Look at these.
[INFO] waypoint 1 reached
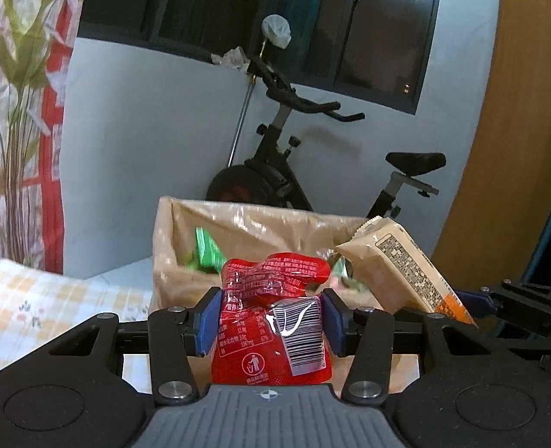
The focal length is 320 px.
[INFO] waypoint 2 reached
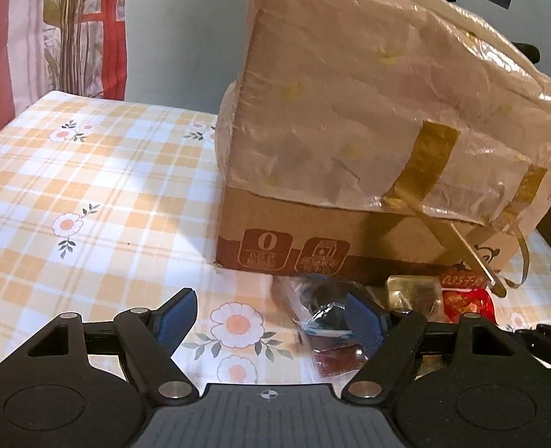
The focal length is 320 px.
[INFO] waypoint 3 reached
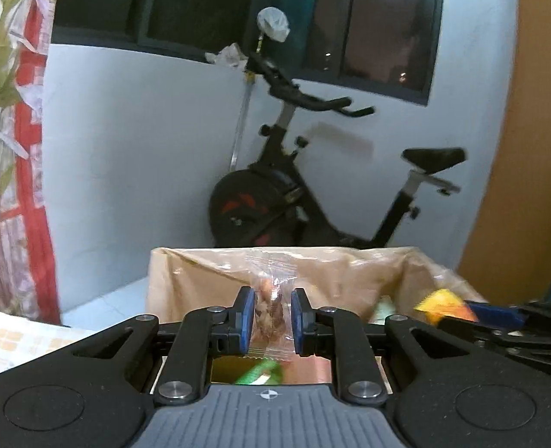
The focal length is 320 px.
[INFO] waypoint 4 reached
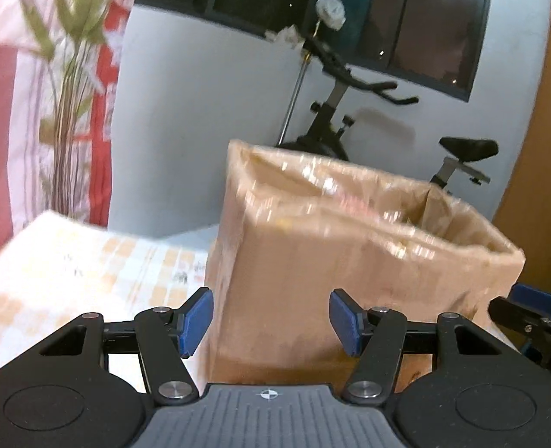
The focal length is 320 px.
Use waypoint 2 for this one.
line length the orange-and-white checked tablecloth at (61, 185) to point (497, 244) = 43.2 centimeters
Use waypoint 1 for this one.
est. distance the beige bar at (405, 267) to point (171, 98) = 136.0 centimeters
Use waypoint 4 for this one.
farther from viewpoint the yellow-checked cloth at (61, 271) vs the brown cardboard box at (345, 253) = the yellow-checked cloth
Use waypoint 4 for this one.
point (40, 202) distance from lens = 51.5 centimeters
